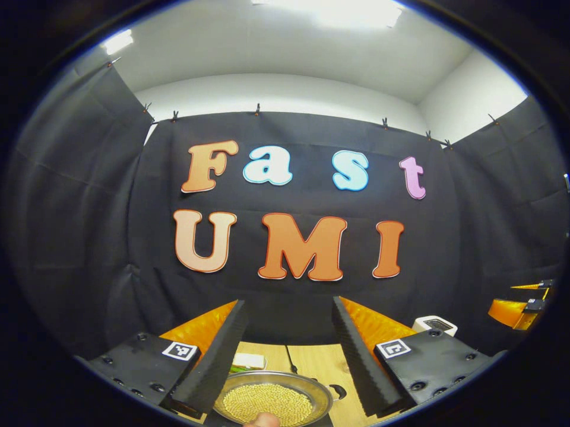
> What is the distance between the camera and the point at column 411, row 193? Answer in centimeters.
Depth: 77.5 cm.
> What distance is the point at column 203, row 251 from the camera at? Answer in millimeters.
Estimated at 759 mm.
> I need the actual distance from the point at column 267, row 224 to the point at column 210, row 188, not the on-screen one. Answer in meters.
About 0.337 m apart.
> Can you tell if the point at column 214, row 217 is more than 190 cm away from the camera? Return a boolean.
false
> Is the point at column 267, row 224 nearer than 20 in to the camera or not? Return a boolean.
false
